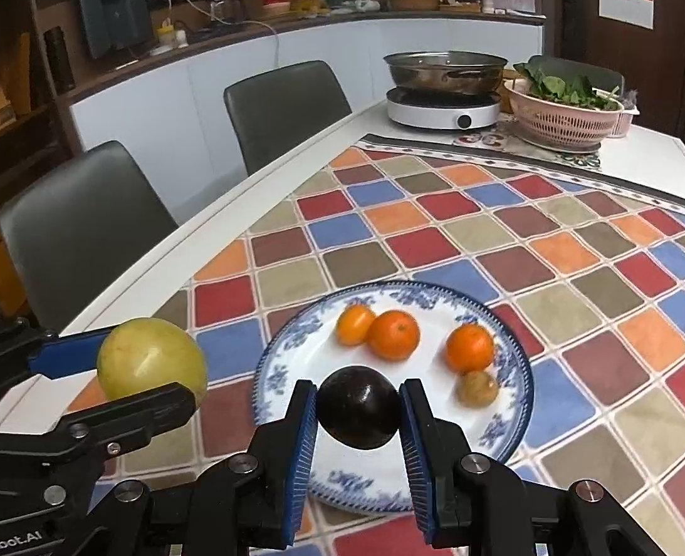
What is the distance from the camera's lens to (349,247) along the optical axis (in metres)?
0.448

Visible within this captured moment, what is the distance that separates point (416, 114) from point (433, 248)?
1.315 ft

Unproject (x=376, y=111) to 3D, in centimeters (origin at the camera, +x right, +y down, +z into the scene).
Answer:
(8.1, -41.2, 88.9)

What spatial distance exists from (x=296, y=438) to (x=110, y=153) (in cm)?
89.5

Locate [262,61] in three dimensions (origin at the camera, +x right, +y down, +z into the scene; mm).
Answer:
(-286, -763, 1193)

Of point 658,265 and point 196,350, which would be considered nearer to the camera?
point 196,350

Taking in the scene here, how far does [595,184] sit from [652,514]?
1.692 ft

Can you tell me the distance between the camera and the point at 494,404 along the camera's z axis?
10.16 inches

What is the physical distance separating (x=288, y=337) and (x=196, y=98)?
99.3 cm

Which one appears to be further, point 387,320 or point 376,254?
point 376,254

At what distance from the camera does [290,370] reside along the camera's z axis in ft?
1.010

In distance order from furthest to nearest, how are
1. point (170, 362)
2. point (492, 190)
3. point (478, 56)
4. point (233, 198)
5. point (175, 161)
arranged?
point (175, 161) → point (478, 56) → point (233, 198) → point (492, 190) → point (170, 362)

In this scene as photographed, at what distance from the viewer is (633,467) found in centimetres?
19.8

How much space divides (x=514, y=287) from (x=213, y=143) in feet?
3.476

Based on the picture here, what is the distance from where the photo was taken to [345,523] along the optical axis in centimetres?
21.3

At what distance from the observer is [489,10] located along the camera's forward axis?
1.498 m

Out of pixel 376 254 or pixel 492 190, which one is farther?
pixel 492 190

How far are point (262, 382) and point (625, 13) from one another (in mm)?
2400

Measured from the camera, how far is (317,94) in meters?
0.946

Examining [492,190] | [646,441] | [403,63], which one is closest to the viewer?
[646,441]

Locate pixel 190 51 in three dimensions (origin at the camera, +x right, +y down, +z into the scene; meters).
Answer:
(-0.456, -0.674, 0.945)

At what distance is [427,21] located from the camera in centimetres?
155.4

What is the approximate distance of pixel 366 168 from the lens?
0.617m
